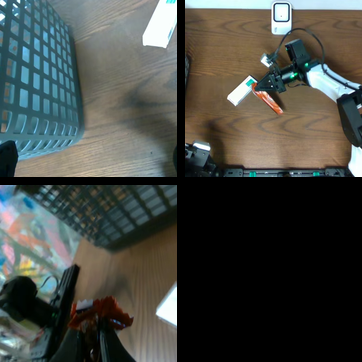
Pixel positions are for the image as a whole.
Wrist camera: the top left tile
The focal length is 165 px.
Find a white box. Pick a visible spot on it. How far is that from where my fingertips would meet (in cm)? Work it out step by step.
Where the fingertips would meet: at (92, 149), depth ≈ 9.5 cm
White box: at (164, 23), depth ≈ 33.6 cm
Forward = object depth − fingertip depth = 33.6 − 9.5 = 24.1 cm
Right of the fingertips ≈ 14.5 cm
Down from the fingertips ≈ -17.4 cm
Straight-line distance = √(forward² + right² + down²) = √(24.1² + 14.5² + (-17.4)²) = 33.1 cm
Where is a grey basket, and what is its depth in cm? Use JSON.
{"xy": [22, 75], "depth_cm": 22.2}
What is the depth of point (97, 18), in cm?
45.7
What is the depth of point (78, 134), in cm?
34.4
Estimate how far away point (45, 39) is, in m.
0.309
